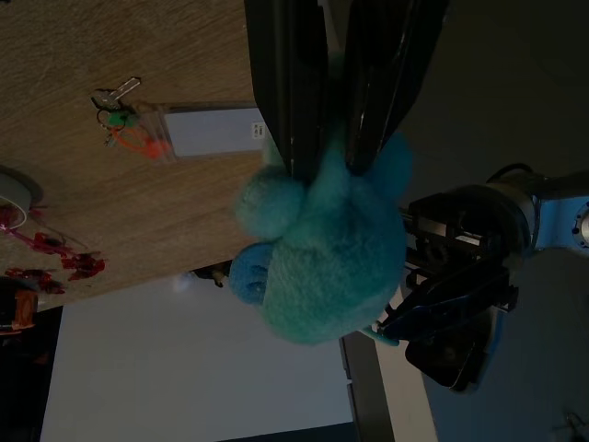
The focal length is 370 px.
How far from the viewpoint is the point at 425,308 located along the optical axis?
15.9 cm

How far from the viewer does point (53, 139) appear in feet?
1.023

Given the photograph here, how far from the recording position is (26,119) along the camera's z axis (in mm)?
290

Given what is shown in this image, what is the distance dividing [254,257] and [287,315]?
0.023 metres

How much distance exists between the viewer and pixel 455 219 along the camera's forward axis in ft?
0.691

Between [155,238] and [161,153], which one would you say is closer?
[161,153]

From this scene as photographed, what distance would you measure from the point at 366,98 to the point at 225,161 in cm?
31.6

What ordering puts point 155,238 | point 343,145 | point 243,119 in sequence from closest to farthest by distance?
point 343,145 → point 243,119 → point 155,238

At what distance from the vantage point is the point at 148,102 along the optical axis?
0.292 m

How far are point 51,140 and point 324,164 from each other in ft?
1.044

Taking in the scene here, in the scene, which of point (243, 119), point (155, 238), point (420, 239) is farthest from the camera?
point (155, 238)

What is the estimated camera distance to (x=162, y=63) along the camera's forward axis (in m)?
0.263

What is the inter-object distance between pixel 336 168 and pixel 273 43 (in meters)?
0.033

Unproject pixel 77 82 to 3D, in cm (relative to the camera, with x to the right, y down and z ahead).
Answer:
(-15.8, -10.5, 26.5)

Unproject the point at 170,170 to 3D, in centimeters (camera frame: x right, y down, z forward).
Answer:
(-12.6, -5.6, 37.5)

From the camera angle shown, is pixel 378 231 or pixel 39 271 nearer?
pixel 378 231

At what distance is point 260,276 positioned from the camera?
0.116 metres

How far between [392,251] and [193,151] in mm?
297

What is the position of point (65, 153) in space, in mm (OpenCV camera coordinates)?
(-207, -65, 329)

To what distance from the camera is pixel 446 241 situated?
21.1cm

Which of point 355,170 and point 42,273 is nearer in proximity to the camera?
point 355,170

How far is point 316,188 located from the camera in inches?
3.53

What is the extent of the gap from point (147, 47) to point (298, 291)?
0.235 m
